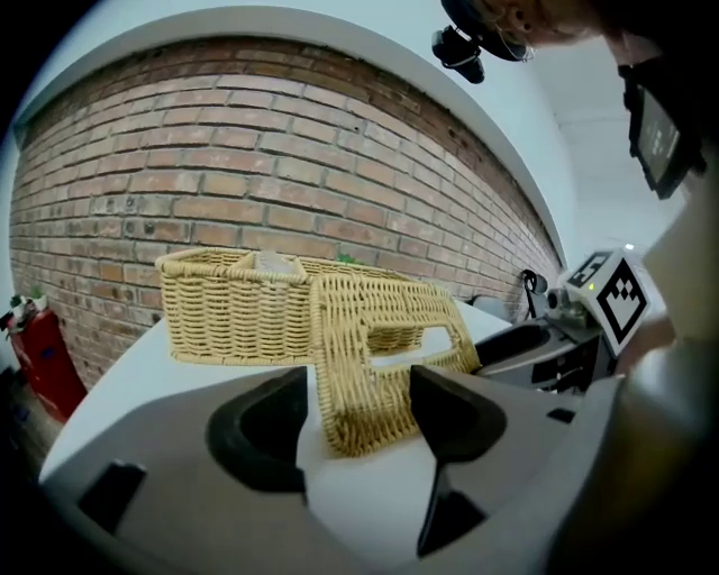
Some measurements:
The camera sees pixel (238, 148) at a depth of 270 millimetres.
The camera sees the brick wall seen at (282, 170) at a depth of 324 millimetres.
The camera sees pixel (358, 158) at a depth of 378 millimetres.
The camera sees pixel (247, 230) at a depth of 334 millimetres.
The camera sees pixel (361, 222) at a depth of 430 millimetres.
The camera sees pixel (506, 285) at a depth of 855 millimetres.
